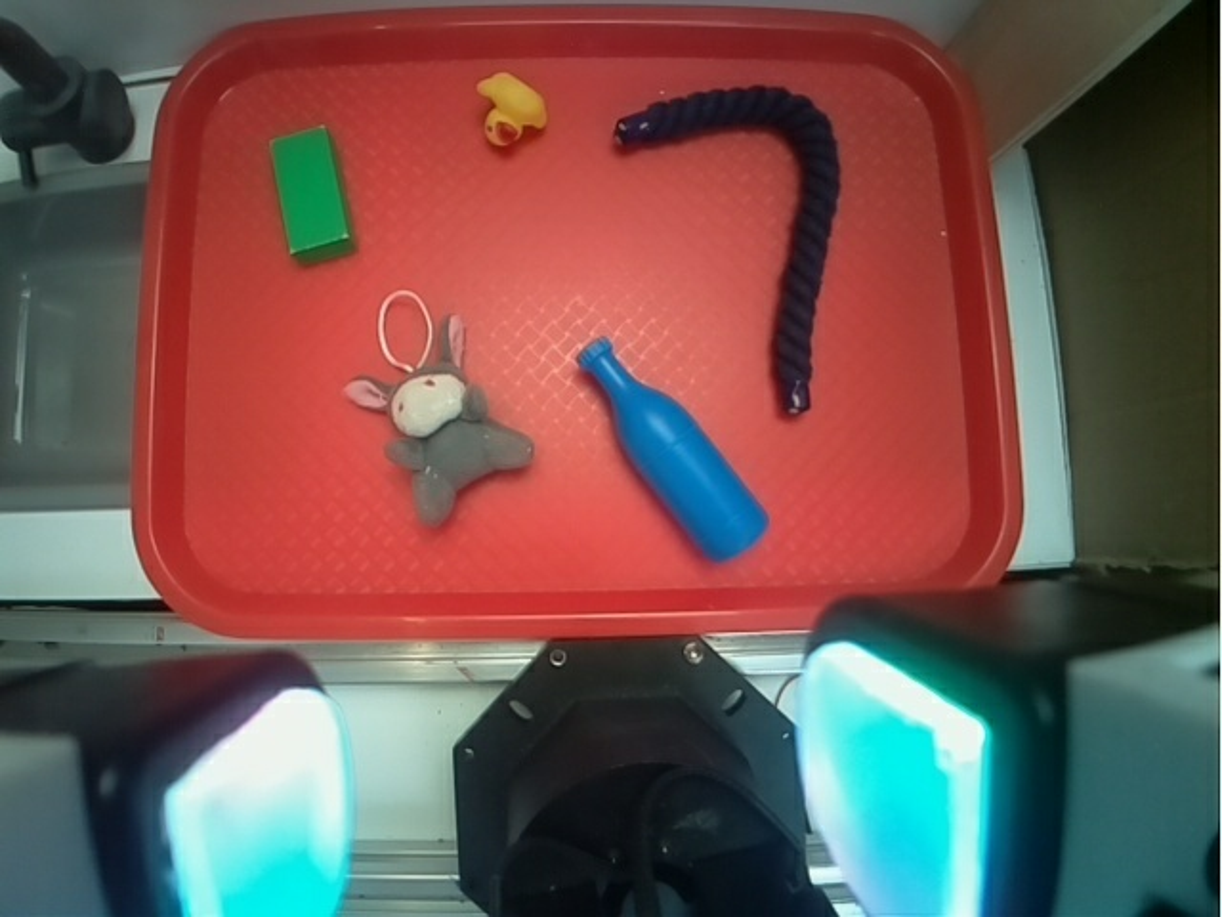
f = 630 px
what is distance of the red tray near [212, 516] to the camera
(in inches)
The camera is 11.5in from the red tray near [212, 516].
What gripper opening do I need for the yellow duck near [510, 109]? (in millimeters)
About 28mm across.
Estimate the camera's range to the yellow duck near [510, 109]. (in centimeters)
The camera is 29.8cm from the yellow duck near [510, 109].
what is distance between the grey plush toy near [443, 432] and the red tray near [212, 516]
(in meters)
Estimated: 0.119m.
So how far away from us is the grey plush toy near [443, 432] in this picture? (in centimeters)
Roughly 28.5cm.
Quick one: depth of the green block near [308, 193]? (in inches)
It's 11.7in away.
